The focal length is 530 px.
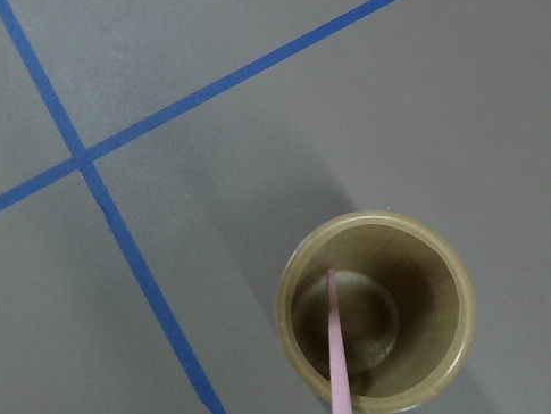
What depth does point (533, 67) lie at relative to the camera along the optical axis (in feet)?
1.25

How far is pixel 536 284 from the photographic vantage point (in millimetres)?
340

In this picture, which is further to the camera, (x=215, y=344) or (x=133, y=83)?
(x=133, y=83)

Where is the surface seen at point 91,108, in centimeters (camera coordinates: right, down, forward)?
(-13.1, -7.0, 38.1)

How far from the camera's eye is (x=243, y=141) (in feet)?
1.22

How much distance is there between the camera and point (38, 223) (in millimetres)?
361

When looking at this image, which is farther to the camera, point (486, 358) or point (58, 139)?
point (58, 139)

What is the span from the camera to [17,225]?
14.19 inches

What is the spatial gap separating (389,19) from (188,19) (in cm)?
15.2

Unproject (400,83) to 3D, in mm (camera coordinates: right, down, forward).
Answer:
(92, -91, 379)

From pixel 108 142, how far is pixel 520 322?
30.3 centimetres

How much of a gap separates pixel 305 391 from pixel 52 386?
6.12 inches

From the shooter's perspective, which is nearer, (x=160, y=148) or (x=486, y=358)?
(x=486, y=358)

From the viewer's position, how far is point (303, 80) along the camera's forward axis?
382mm

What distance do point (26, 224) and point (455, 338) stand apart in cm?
28.4

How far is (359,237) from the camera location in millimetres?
251

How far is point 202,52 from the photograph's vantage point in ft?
1.28

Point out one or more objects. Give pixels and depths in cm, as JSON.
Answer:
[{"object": "tan cup", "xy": [457, 314], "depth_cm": 21.9}]
